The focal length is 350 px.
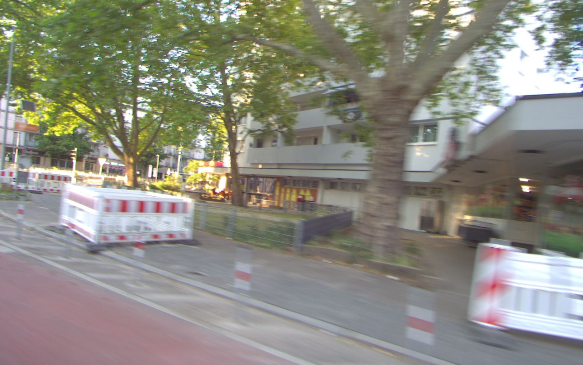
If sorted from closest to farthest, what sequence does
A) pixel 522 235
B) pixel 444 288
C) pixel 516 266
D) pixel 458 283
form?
pixel 516 266 < pixel 444 288 < pixel 458 283 < pixel 522 235

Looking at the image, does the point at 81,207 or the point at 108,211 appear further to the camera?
the point at 81,207

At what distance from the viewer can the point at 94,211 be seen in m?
7.14

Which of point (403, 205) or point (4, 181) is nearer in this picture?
point (403, 205)

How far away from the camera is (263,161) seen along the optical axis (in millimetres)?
32751

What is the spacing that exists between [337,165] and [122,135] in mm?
16694

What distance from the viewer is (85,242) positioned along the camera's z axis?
7322 mm

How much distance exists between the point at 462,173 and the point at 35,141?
7301 cm

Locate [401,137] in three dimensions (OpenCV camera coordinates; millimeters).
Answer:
(2306, -897, 7586)

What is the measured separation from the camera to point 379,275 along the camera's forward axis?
7161 millimetres

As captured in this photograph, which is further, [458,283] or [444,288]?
[458,283]

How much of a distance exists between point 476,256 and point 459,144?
3.28 meters

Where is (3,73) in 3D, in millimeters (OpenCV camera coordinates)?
(-17501, -6363, 21210)

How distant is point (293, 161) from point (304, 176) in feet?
12.0

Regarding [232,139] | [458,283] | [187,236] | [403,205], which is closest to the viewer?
[458,283]

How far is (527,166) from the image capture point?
33.7ft

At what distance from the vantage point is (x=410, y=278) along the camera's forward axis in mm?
7200

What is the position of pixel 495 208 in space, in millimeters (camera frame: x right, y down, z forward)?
(7857, 974, 13964)

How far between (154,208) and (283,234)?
3241mm

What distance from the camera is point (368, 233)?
8.05 metres

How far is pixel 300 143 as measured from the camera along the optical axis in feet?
104

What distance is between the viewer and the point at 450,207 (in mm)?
19609

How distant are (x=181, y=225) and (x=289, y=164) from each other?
71.8ft
